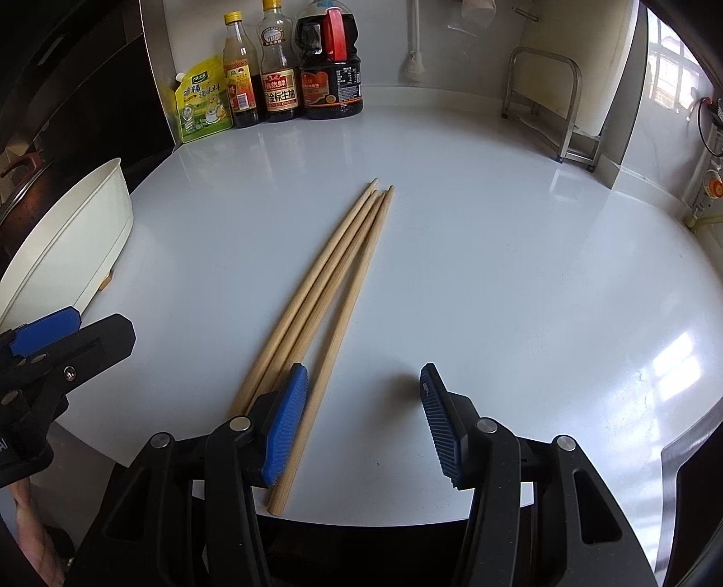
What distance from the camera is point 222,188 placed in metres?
0.253

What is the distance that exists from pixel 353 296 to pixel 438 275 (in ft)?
0.179

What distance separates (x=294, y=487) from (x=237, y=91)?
1.800 feet

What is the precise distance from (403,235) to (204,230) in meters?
0.170

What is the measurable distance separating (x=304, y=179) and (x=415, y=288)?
0.167 m

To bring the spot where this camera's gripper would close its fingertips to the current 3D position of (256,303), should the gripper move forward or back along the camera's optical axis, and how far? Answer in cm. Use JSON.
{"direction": "forward", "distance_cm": 3.0}

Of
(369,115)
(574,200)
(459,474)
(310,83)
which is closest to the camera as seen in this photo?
(459,474)

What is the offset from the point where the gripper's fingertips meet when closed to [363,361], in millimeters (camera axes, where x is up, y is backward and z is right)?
(10, -6, -1)

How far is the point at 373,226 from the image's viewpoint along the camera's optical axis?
191mm

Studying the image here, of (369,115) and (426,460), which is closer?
(426,460)

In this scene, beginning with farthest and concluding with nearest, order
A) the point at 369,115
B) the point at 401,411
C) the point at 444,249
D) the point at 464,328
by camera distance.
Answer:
the point at 369,115 > the point at 444,249 > the point at 464,328 > the point at 401,411

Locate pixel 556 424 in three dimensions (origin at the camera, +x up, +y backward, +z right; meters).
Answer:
(-0.059, -0.108, 0.098)

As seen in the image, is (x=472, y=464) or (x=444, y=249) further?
(x=444, y=249)

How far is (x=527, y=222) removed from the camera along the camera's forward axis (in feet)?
0.651

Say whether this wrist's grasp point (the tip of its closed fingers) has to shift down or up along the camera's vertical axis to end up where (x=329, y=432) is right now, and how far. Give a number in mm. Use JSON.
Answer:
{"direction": "down", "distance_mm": 19}

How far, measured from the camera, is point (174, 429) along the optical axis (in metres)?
0.114

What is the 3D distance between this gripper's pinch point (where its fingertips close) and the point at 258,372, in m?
0.053

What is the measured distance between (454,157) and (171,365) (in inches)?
12.85

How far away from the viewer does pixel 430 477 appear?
3.98 inches

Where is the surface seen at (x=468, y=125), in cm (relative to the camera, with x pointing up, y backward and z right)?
(29.4, -35.2, 16.9)

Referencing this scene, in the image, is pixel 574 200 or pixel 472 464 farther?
pixel 574 200

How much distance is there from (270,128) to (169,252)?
309 mm

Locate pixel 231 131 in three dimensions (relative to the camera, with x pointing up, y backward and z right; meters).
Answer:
(0.338, -0.407, -0.251)

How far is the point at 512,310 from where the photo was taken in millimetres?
148

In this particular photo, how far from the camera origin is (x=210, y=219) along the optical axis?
8.62 inches

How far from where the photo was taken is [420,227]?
0.635 ft

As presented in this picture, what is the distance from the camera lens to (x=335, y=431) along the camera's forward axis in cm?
11.6
